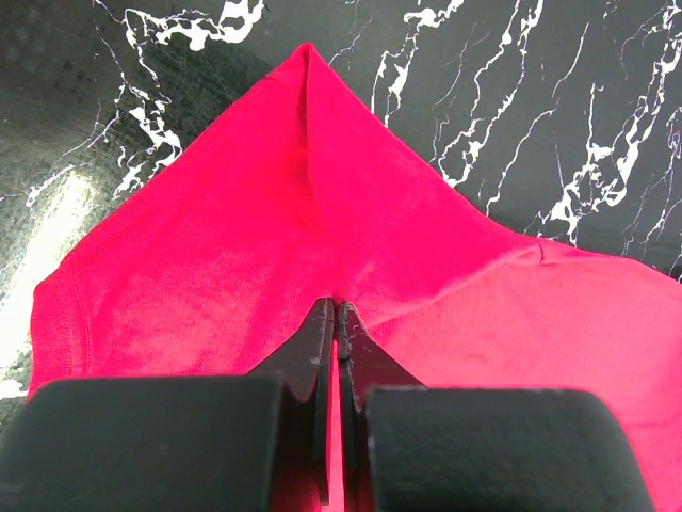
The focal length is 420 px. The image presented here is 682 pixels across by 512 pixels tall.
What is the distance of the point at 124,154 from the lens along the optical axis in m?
0.196

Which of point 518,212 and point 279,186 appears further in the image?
point 518,212

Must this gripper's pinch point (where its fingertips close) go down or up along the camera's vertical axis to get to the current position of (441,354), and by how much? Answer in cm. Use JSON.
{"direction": "down", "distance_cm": 4.3}

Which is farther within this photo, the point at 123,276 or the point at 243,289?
the point at 243,289

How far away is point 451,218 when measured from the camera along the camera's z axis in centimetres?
22.6

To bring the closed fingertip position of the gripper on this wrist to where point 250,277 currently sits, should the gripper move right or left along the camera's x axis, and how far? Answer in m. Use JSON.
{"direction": "left", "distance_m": 0.047}

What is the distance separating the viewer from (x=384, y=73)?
0.761 feet

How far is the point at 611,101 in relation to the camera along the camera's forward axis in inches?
11.53

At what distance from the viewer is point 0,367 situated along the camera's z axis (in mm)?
195

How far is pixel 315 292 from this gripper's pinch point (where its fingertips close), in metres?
0.082

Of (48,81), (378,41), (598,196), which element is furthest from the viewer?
(598,196)

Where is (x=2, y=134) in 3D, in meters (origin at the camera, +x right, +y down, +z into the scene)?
(-0.148, -0.054, 0.179)

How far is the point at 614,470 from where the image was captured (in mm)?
29

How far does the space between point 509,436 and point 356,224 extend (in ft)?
0.597

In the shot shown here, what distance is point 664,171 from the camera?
0.325 m

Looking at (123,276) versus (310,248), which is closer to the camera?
(123,276)

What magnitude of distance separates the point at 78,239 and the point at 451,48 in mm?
227

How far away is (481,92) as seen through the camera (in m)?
0.255

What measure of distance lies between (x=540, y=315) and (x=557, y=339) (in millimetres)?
31

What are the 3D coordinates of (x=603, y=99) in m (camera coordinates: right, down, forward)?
(0.184, -0.113, 0.290)

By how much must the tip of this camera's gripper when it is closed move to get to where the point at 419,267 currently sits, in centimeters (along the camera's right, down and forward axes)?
(4.2, -1.6, 6.7)

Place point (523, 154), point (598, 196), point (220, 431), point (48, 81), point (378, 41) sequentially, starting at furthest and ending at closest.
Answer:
point (598, 196), point (523, 154), point (378, 41), point (48, 81), point (220, 431)

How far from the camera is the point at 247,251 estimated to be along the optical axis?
21.9 cm

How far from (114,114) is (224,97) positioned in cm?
5.1

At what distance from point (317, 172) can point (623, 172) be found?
0.248 meters

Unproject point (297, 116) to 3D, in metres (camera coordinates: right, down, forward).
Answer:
(-0.023, -0.072, 0.210)

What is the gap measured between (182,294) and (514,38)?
0.249m
